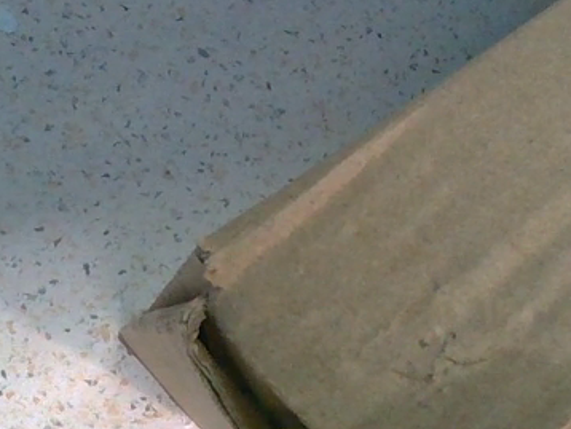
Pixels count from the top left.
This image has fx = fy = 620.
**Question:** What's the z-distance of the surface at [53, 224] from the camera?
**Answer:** 229 mm.

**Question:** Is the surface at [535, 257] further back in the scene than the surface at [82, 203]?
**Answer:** No.

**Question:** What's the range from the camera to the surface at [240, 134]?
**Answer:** 256 mm.

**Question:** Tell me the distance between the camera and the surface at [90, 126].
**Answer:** 237 mm.

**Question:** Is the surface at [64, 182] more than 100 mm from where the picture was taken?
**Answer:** Yes.

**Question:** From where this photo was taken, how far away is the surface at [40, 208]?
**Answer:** 228 mm.

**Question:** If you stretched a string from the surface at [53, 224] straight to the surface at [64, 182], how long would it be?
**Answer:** 16 mm.

